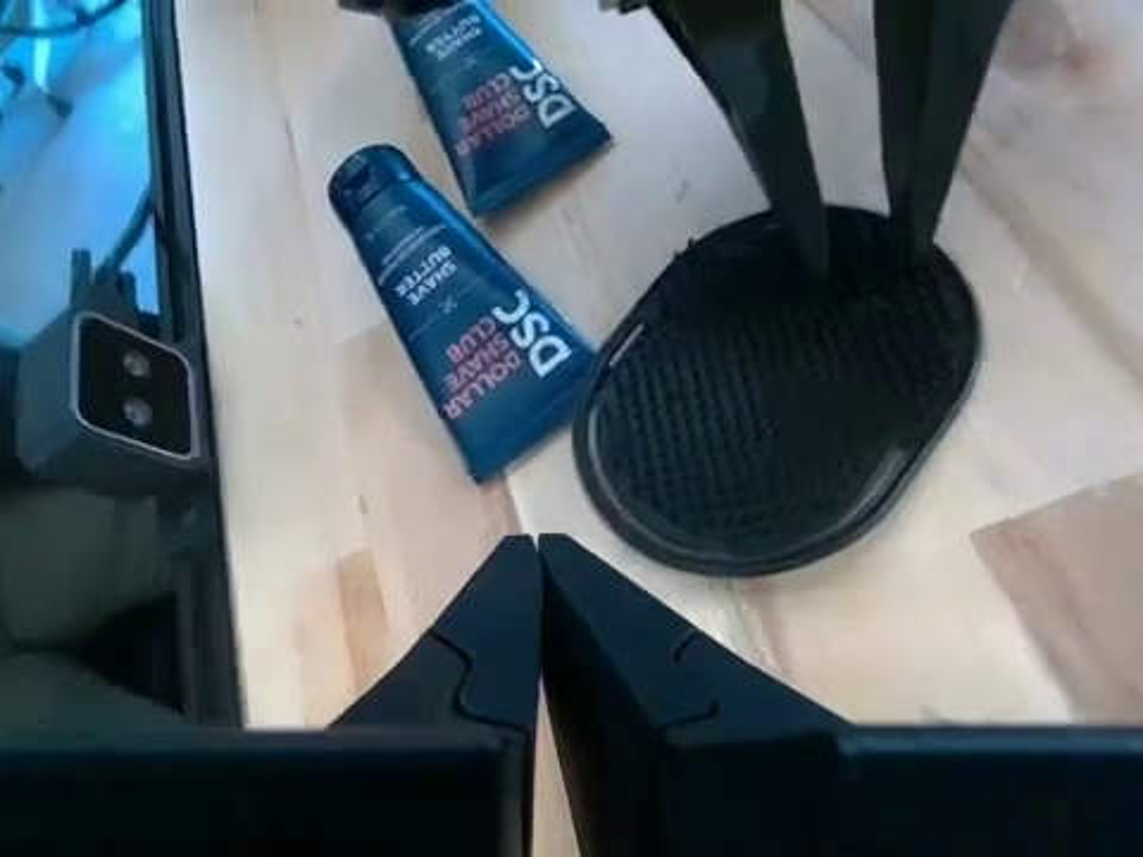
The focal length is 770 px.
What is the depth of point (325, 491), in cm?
22.8
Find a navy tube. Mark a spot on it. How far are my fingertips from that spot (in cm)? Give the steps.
Where the fingertips would meet: at (547, 559), depth ≈ 10.9 cm
Navy tube: at (501, 358), depth ≈ 20.3 cm
Forward = object depth - fingertip depth = 20.3 - 10.9 = 9.4 cm
Right of the fingertips ≈ -0.3 cm
Down from the fingertips ≈ -3.7 cm
Distance = sqrt(forward^2 + right^2 + down^2) = sqrt(9.4^2 + (-0.3)^2 + (-3.7)^2) = 10.1 cm
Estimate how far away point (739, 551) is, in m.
0.16
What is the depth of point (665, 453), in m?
0.18
